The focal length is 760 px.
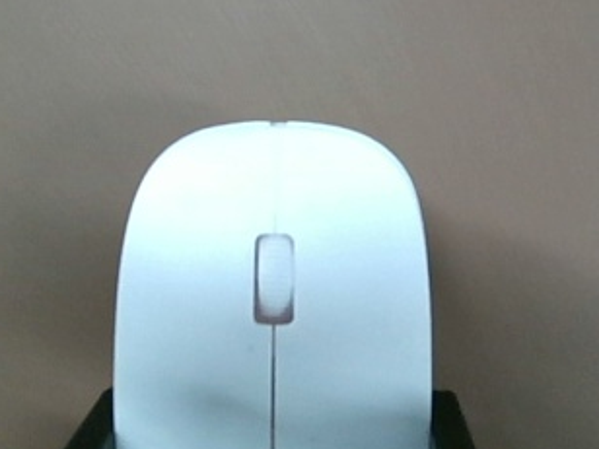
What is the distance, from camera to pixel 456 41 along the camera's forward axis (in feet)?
0.582

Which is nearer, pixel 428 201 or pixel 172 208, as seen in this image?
pixel 172 208

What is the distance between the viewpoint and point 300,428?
5.40 inches

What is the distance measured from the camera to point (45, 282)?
0.620 feet

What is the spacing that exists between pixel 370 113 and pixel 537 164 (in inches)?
1.68

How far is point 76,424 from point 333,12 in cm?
12.0

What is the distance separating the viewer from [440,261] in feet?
0.608

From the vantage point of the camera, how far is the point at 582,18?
6.91 inches

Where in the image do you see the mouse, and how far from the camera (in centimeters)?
(275, 350), 13.6 centimeters

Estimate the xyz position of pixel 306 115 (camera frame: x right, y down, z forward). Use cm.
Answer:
(0.2, -2.7, 18.1)

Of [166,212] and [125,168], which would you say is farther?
[125,168]

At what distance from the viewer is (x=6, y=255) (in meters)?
0.188

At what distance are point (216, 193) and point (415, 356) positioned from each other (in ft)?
0.150

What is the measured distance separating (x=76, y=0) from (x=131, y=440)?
0.103 m

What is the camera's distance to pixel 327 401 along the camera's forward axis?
13.7cm

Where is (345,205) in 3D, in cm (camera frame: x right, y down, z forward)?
(0.8, -0.4, 13.5)

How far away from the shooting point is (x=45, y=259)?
188 mm
